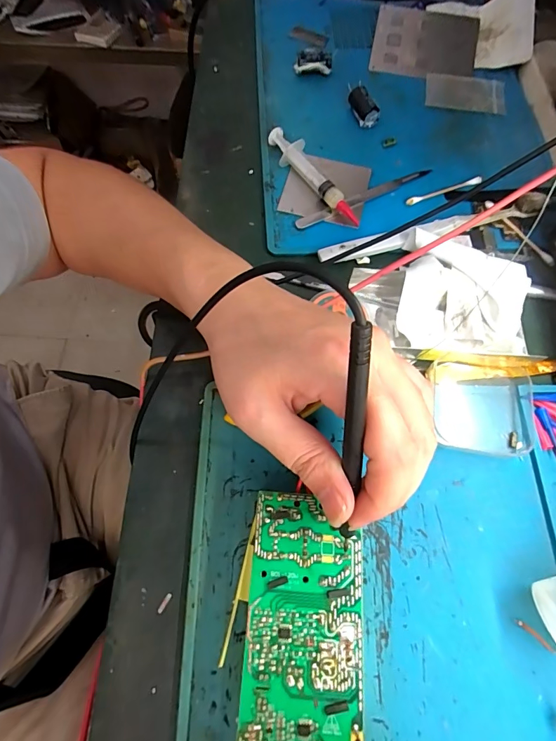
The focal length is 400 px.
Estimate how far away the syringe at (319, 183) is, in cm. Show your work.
Endpoints: (272, 129), (357, 227)
Physical size ~ 10.6 cm
Size in pixels = sqrt((357 - 272)**2 + (227 - 129)**2) = 130 px
Distance from the camera = focal length * physical size / size in pixels = 400 * 10.6 / 130 = 32.6 cm
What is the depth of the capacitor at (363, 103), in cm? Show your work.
Endpoints: (351, 88), (373, 126)
Physical size ~ 3.9 cm
Size in pixels = sqrt((373 - 351)**2 + (126 - 88)**2) = 44 px
Distance from the camera = focal length * physical size / size in pixels = 400 * 3.9 / 44 = 35.5 cm
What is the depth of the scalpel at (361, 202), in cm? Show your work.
Endpoints: (296, 228), (431, 170)
Physical size ~ 12.1 cm
Size in pixels = sqrt((431 - 296)**2 + (228 - 170)**2) = 147 px
Distance from the camera = focal length * physical size / size in pixels = 400 * 12.1 / 147 = 32.9 cm
